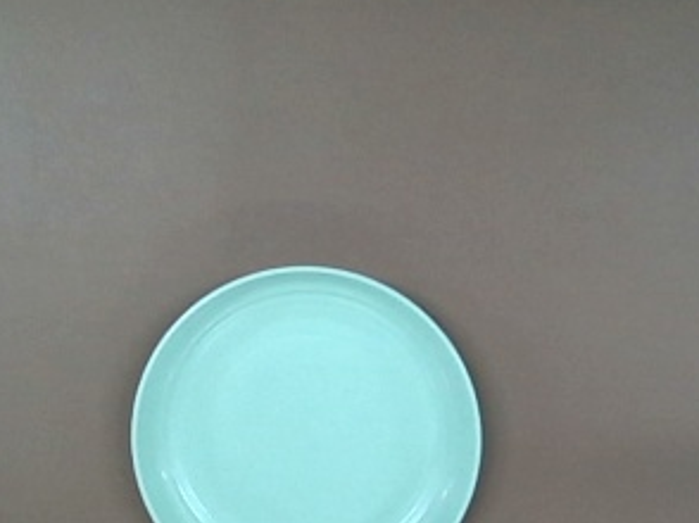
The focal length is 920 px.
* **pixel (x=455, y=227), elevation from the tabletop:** 0 inches
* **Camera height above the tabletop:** 21 inches
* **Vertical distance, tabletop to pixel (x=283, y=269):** 1 inch
